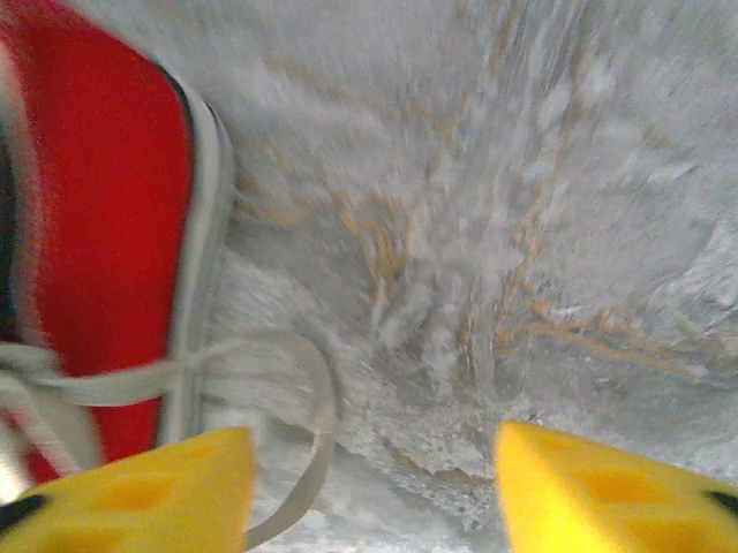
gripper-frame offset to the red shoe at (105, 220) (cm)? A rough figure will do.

Left 8 cm, up 3 cm, forward 6 cm

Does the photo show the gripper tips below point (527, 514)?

No

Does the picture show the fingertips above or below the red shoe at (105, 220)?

Below

